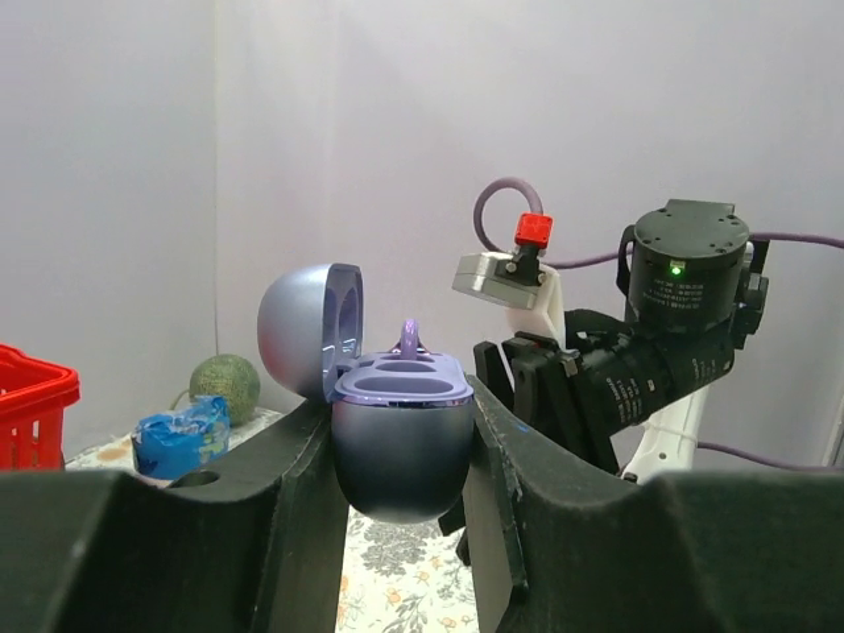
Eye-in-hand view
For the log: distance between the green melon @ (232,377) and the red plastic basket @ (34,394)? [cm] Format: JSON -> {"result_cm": 44.7}
